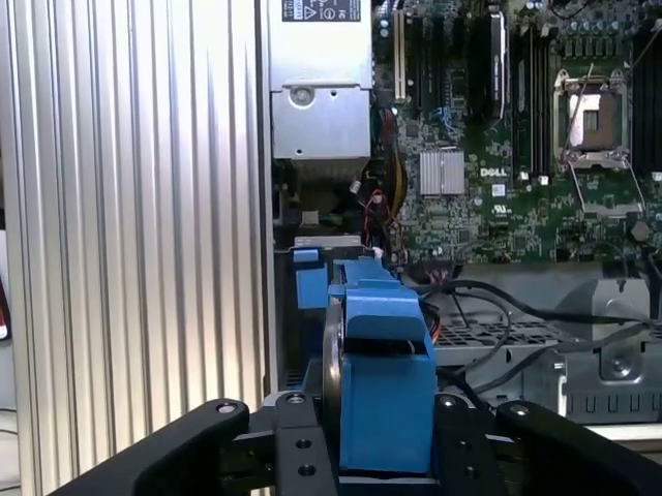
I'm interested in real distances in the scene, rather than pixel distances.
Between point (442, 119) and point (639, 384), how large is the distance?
0.963ft

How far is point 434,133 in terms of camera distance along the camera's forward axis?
1.330ft

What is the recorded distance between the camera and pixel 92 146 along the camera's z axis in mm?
417

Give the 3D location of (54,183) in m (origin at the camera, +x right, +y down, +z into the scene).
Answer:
(-0.289, -0.072, 0.421)

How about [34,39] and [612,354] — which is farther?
[34,39]

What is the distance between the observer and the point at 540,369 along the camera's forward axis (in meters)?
0.309

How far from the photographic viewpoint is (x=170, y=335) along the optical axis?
43.3 cm

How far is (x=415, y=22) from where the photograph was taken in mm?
397

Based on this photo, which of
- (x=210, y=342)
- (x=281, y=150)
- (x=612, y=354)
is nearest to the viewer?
(x=281, y=150)

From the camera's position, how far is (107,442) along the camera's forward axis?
0.435 metres

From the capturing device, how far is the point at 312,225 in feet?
1.077

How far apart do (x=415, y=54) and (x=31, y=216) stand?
0.429 metres

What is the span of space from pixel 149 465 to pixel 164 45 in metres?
0.440

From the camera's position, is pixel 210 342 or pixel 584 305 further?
pixel 210 342

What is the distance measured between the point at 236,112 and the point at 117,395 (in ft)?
1.071

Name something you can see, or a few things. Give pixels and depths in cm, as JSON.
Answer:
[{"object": "disk", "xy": [383, 352], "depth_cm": 10.7}, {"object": "motherboard", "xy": [486, 197], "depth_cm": 41.1}]

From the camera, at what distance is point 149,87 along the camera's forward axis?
41.6 cm

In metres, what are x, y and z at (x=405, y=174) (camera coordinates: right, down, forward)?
(0.062, -0.066, 0.343)
